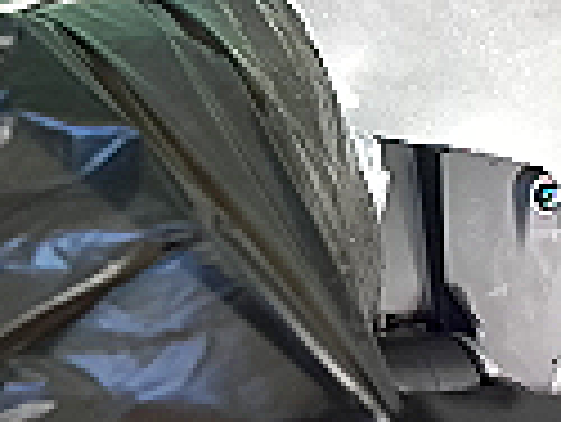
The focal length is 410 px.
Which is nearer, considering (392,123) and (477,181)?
(477,181)

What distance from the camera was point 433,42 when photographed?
893mm

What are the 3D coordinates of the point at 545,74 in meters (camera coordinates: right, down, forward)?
(0.646, -0.335, 0.982)

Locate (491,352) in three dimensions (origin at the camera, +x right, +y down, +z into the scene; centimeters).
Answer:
(28.3, 19.0, 54.1)

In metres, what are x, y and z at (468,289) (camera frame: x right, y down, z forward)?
(0.255, 0.106, 0.547)

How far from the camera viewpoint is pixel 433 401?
0.343ft

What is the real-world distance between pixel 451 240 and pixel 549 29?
773 mm

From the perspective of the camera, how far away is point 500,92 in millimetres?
950

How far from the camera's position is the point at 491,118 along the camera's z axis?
94.6 cm

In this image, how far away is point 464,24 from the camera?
0.915 metres

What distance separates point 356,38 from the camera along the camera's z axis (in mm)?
841

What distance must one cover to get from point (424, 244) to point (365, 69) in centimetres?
45.7

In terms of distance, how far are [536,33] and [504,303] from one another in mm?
753

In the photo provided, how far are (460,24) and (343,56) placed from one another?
0.305 meters

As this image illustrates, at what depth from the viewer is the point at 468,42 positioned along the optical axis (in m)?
0.920

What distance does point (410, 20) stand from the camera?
0.876 meters

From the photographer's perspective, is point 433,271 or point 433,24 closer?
point 433,271

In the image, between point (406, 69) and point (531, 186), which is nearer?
point (531, 186)

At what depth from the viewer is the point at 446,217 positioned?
0.552m

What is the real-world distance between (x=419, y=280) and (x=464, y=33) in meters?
0.666

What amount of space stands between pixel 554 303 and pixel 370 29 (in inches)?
24.28
